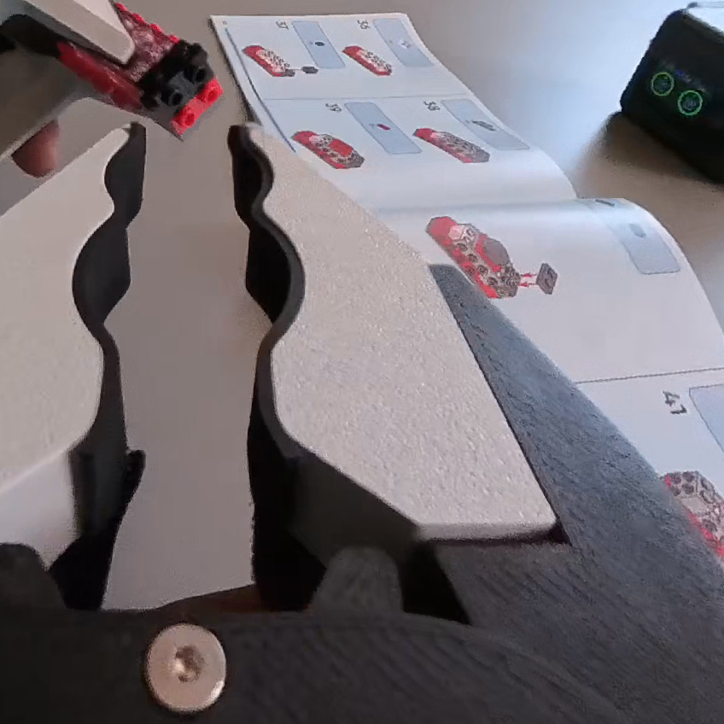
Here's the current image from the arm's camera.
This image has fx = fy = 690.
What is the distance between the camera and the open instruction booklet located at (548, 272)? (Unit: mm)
About 263 mm

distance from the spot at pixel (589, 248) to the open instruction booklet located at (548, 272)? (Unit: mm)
About 23 mm

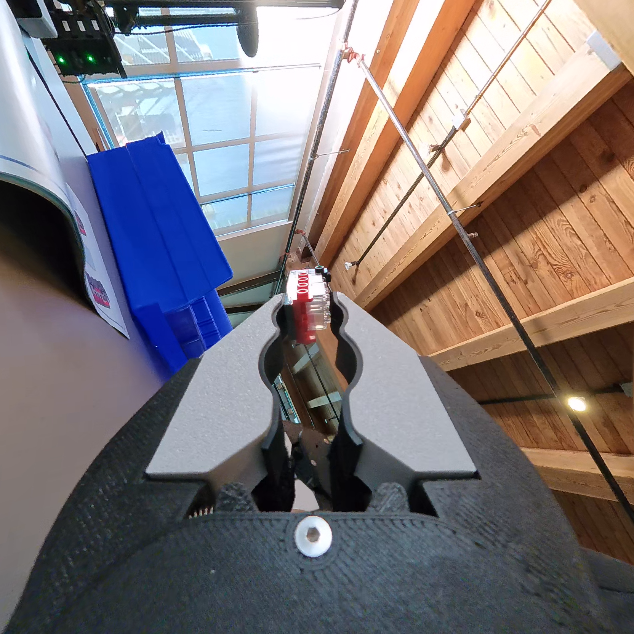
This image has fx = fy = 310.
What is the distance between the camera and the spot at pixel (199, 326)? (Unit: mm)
About 504 mm

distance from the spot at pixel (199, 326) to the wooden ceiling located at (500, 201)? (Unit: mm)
About 2861 mm

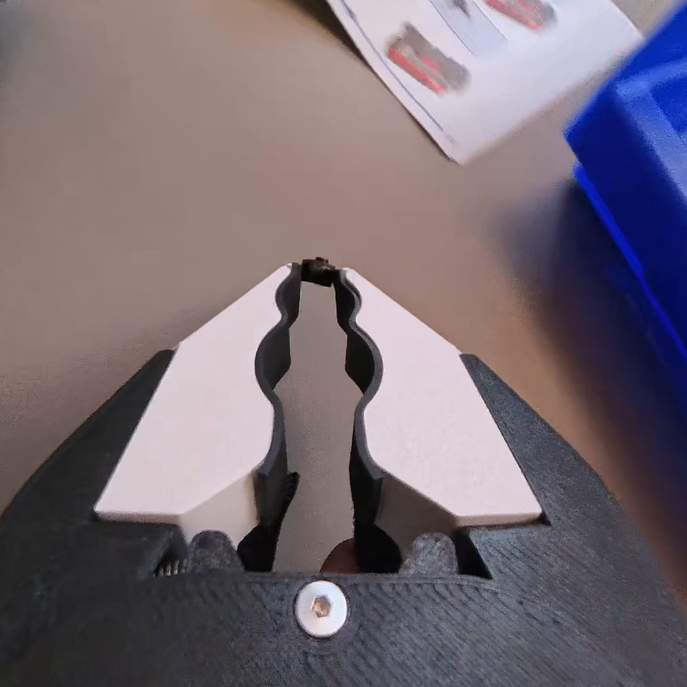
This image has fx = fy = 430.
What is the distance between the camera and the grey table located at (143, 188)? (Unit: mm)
About 176 mm

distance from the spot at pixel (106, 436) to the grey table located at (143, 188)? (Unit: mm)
About 139 mm

